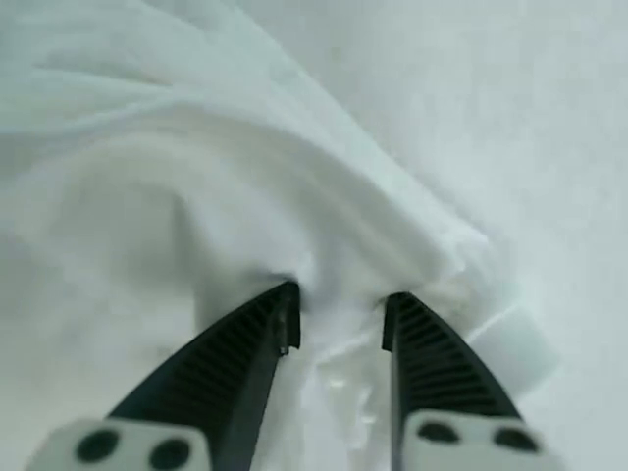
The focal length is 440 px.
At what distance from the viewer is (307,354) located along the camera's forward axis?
0.131 metres

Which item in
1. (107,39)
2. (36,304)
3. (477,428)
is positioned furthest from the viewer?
(36,304)

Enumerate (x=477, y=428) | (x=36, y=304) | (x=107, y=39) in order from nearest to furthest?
1. (x=477, y=428)
2. (x=107, y=39)
3. (x=36, y=304)

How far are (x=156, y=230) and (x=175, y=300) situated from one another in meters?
0.022

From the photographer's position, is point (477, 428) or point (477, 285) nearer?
point (477, 428)

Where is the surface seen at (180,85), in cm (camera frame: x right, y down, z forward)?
(-3.3, -3.5, 10.3)

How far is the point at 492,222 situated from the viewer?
12.0 centimetres

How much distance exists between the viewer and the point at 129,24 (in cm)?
10.0

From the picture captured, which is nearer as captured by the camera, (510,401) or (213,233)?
(510,401)

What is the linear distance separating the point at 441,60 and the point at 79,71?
0.084 m

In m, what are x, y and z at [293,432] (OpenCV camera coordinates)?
(-0.010, 0.063, 0.142)

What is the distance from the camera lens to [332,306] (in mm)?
127

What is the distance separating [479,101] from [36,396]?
154 mm

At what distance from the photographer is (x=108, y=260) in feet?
0.400

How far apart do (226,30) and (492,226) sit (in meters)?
0.083

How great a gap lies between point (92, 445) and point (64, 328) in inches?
2.70

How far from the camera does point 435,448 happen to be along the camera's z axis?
73mm

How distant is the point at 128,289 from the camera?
0.412 ft

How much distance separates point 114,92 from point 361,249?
0.072 meters

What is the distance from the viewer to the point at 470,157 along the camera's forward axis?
11.4cm

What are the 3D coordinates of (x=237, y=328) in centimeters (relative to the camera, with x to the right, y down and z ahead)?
(-2.1, 2.3, 10.9)

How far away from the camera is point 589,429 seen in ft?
0.484
